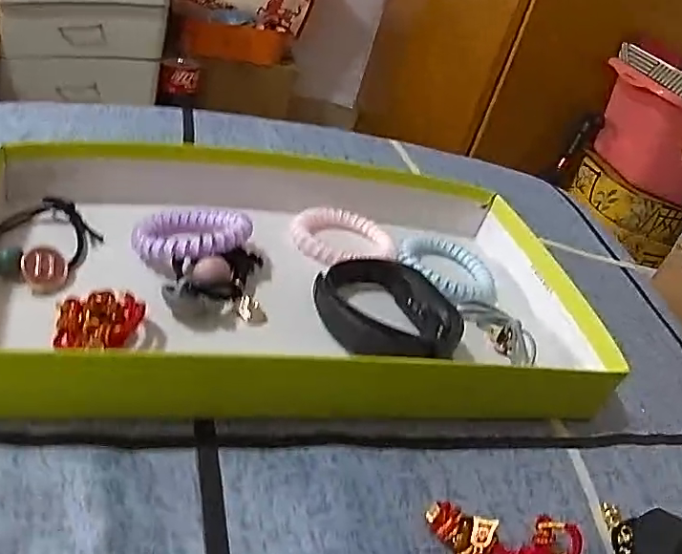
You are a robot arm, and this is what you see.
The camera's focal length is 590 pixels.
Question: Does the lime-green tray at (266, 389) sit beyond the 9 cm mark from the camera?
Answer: Yes.

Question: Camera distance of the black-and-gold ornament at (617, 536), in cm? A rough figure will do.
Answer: 20 cm.

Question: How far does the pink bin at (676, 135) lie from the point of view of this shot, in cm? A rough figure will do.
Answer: 93 cm.

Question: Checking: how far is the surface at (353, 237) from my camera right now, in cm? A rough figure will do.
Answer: 31 cm.

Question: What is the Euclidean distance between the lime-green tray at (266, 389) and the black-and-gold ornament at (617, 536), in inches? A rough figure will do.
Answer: 6 in.

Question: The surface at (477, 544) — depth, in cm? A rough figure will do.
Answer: 17 cm.

